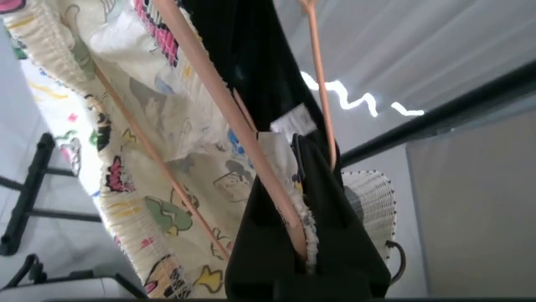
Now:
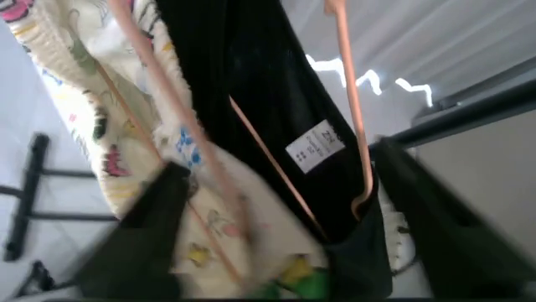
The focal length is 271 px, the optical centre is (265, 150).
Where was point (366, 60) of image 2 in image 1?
[363, 84]
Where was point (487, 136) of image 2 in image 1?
[477, 161]
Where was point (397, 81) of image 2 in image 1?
[393, 105]
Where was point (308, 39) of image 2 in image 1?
[309, 61]
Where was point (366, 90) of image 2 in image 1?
[363, 111]
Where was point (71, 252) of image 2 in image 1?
[65, 250]
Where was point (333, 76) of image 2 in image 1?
[333, 96]
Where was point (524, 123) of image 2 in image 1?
[512, 150]
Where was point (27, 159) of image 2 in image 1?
[32, 156]
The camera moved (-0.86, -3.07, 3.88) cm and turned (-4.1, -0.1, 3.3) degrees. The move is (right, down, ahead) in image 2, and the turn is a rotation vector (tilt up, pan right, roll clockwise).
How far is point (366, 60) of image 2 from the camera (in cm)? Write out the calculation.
Match in image 1: (363, 84)
Lens distortion: small
Without the rotation = (363, 84) rotated by (4.1, 0.1, -3.3) degrees = (361, 57)
Shift in x = 361 - 366 = -5 px, too small to triangulate
Depth ≈ 130.8 cm
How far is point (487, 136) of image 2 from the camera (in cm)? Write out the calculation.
Match in image 1: (477, 161)
Lens distortion: small
Without the rotation = (477, 161) rotated by (4.1, 0.1, -3.3) degrees = (478, 129)
Shift in x = 478 - 487 = -9 px, too small to triangulate
Depth ≈ 118.1 cm
